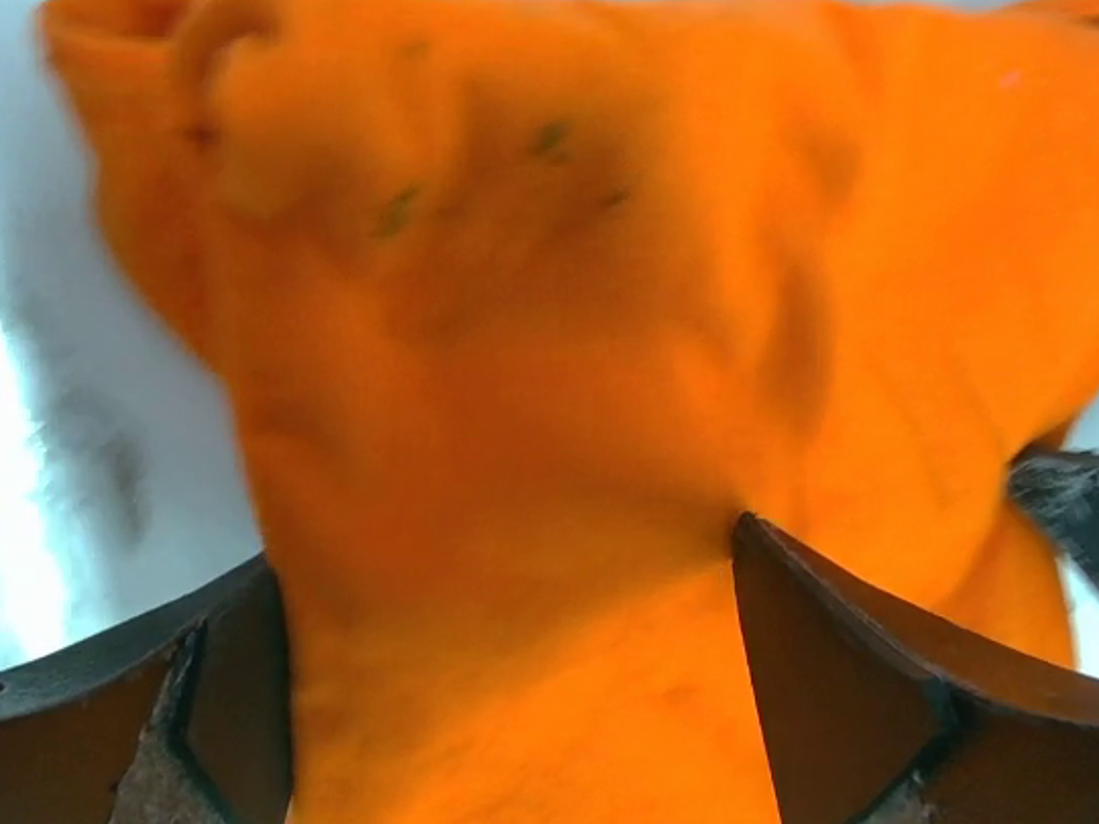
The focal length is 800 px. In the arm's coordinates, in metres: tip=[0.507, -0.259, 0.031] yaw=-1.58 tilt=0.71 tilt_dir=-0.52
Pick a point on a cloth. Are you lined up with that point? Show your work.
Cloth: at (552, 283)
Spot straight below the gripper: (529, 540)
Offset right in the image ≈ 0.002 m
Offset up in the image ≈ 0.047 m
Image right, in the arm's axes = (cos(yaw), sin(yaw)) = (cos(-1.58), sin(-1.58)) = (-0.009, -1.000)
Image up, in the arm's axes = (-sin(yaw), cos(yaw)) = (1.000, -0.009)
Move = offset right · image right + offset up · image up = 0.002 · (-0.009, -1.000) + 0.047 · (1.000, -0.009) = (0.047, -0.002) m
Goal = tip + move = (0.507, -0.259) + (0.047, -0.002) = (0.554, -0.261) m
Length of the move = √(0.047² + (-0.002)²) = 0.047 m
Lined up (within 0.02 m)? 0.047 ≥ 0.02, so no
